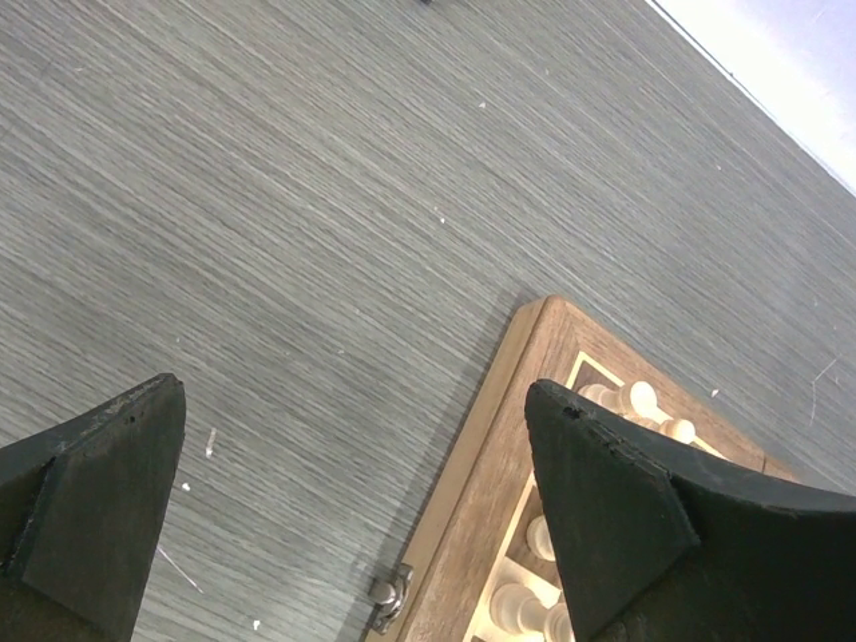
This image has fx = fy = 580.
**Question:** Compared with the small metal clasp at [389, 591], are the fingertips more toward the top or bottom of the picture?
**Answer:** Top

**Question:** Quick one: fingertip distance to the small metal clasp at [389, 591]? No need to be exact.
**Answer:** Around 0.11m

